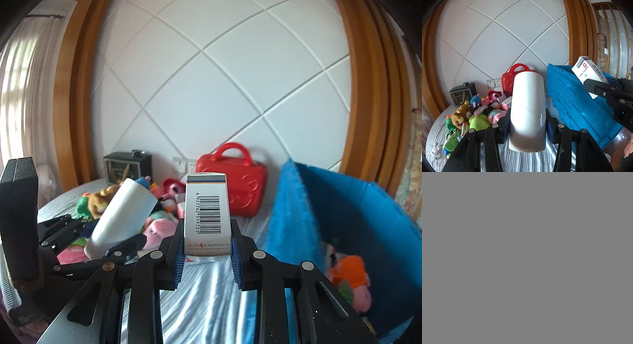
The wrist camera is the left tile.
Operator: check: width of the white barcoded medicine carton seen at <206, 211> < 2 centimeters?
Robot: no
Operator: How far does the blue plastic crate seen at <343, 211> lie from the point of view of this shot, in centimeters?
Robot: roughly 46.2 centimeters
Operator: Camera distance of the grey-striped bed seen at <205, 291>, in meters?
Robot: roughly 0.345 meters
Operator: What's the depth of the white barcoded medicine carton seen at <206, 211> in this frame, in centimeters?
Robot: roughly 11.2 centimeters
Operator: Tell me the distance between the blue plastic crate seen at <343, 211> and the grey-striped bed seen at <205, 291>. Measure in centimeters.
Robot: roughly 57.1 centimeters
